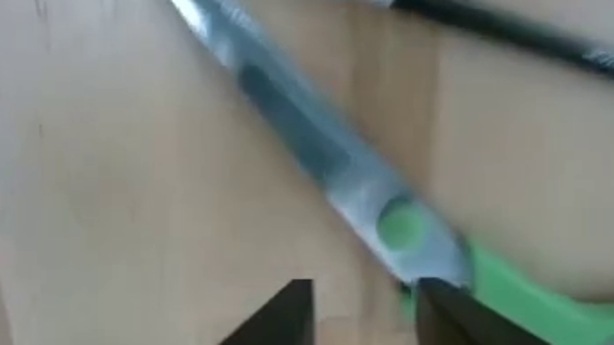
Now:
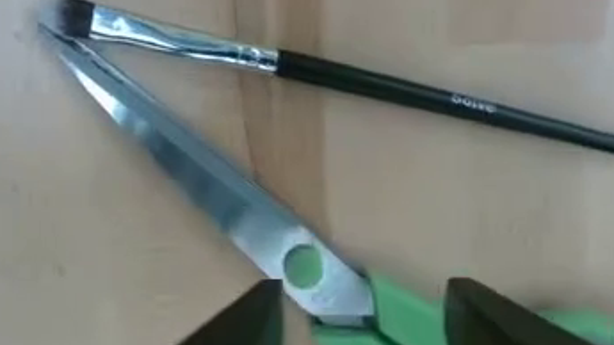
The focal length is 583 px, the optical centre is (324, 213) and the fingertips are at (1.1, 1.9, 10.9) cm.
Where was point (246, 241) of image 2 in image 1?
[338, 193]
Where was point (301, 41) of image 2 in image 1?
out of view
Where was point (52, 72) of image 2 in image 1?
out of view
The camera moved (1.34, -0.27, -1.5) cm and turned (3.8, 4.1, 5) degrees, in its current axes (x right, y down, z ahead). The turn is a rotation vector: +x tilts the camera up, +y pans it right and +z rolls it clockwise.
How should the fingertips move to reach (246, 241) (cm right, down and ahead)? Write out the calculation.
Same point in image 1: (338, 193)
Lens distortion: small
Without the rotation = (338, 193) rotated by (-3.8, -4.1, -5) degrees = (296, 232)
Shift in x = 296 − 246 = 50 px
Pixels from centre = 296 − 324 = -28 px
Depth = (focal length × move right − pixels from centre × move ahead) ÷ shift = (583 × 1.34 − (-28) × (-1.5)) ÷ 50 = (781.22 − 42) ÷ 50 = 739.22 ÷ 50 = 14.8 cm
Right of the camera = (x − centre x) × depth ÷ focal length = (246 − 324) × 14.8 ÷ 583 = -2.0 cm
Down from the camera = (y − centre y) × depth ÷ focal length = (241 − 213) × 14.8 ÷ 583 = 0.7 cm
Offset = (right, down, depth) − fingertips = (-2.0, 0.7, 14.8) − (1.1, 1.9, 10.9) = (-3.1, -1.2, 3.9) cm
Between the fingers? no
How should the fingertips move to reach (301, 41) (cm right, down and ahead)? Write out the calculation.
Same point in image 1: out of view, so can't triangulate
Depth ≈ 13.9 cm
Right of the camera = (x − centre x) × depth ÷ focal length = (301 − 324) × 13.9 ÷ 583 = -0.5 cm
Down from the camera = (y − centre y) × depth ÷ focal length = (41 − 213) × 13.9 ÷ 583 = -4.1 cm
Offset = (right, down, depth) − fingertips = (-0.5, -4.1, 13.9) − (1.1, 1.9, 10.9) = (-1.6, -6.0, 3.0) cm
Between the fingers? no
